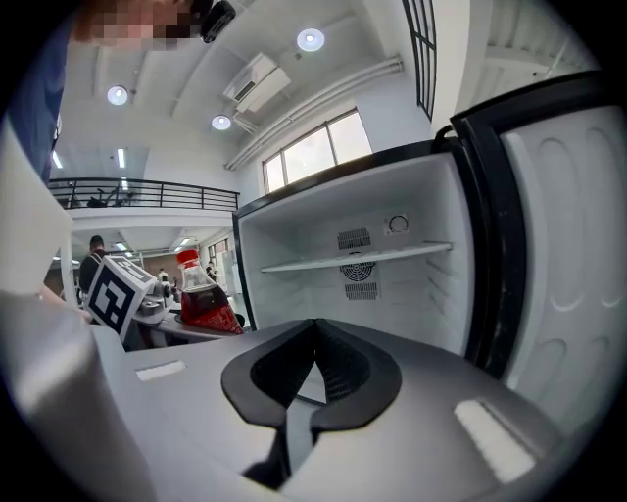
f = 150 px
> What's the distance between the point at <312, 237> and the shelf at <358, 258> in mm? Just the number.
237
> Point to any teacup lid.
No teacup lid in this image.
